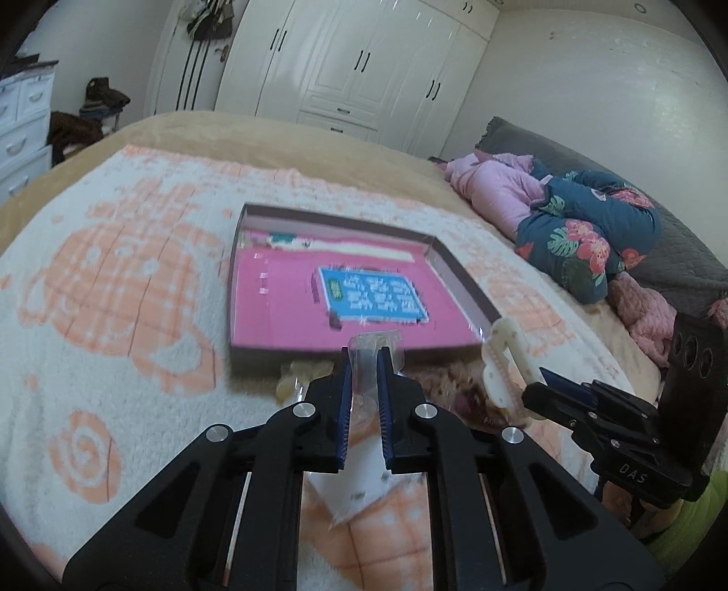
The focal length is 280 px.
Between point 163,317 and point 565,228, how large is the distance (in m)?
0.904

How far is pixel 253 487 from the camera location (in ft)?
0.159

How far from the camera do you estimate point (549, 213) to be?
0.735 m

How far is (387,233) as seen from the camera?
1.374 feet

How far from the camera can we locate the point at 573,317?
0.510 meters

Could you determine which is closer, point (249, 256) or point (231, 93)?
point (249, 256)

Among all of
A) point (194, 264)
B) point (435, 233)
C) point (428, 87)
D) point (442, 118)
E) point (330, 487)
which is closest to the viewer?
point (330, 487)

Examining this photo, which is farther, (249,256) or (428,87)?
(428,87)

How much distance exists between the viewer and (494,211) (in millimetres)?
881

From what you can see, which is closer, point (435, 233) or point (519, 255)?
point (435, 233)

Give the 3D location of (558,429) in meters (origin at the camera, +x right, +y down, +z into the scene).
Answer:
(0.223, 0.161, 0.234)

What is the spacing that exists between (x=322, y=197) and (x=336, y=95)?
2323 mm

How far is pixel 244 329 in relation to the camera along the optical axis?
0.731 feet

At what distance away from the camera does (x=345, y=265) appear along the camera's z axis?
0.355 meters

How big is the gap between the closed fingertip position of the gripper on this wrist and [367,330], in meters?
0.146

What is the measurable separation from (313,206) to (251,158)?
284mm

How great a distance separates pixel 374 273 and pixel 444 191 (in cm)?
90.1

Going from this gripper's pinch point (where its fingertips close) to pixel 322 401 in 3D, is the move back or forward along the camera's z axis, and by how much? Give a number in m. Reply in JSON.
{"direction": "back", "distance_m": 0.047}

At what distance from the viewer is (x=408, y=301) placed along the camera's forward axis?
0.341m

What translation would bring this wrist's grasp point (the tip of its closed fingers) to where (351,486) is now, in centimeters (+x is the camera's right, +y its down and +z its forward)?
(-0.7, 8.5, 0.9)

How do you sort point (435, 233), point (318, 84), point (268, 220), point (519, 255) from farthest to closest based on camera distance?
point (318, 84)
point (519, 255)
point (435, 233)
point (268, 220)

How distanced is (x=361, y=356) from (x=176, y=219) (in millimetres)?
330

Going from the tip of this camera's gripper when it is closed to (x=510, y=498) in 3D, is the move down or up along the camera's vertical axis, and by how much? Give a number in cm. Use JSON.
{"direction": "down", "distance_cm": 1.6}

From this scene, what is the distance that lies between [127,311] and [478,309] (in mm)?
398

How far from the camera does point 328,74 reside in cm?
198.3

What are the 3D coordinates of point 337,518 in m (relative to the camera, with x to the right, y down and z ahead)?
(-0.015, 0.133, 0.122)

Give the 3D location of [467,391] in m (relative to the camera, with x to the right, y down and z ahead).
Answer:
(0.088, 0.086, 0.215)
